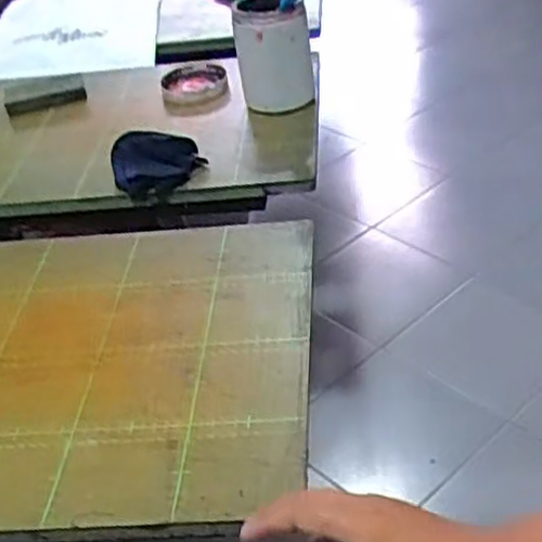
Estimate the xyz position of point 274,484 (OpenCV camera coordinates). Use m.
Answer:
(0.003, 0.164, 0.599)

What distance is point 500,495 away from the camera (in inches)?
67.94

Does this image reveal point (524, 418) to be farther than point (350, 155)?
No

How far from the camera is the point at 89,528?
60.0 centimetres

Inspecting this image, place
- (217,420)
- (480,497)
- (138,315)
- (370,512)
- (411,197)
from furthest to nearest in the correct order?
(411,197) → (480,497) → (138,315) → (217,420) → (370,512)

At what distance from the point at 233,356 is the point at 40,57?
2.811ft

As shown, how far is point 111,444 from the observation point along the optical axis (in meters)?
0.659

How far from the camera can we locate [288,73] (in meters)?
1.043

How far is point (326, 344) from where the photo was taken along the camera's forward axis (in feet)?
6.476

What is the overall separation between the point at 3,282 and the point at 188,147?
0.301 m

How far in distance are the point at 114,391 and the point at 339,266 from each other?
1.627 m

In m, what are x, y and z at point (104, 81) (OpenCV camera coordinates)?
(-0.246, -0.279, 1.200)

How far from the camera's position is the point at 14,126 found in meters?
1.162

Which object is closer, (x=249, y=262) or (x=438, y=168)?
(x=249, y=262)

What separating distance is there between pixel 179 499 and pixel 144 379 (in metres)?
0.144

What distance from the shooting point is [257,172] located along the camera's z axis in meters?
0.981

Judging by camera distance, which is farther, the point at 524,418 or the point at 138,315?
the point at 524,418

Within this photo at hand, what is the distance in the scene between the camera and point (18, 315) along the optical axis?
2.654 ft

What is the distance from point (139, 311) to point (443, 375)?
1.303 metres

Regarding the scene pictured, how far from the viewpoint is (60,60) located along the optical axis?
4.551 feet

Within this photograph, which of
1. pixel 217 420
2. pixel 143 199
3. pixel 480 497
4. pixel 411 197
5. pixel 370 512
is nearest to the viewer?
pixel 370 512

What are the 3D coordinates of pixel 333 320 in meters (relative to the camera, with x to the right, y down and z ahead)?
(0.167, 0.132, 2.091)

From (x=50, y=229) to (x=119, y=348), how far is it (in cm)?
33.3
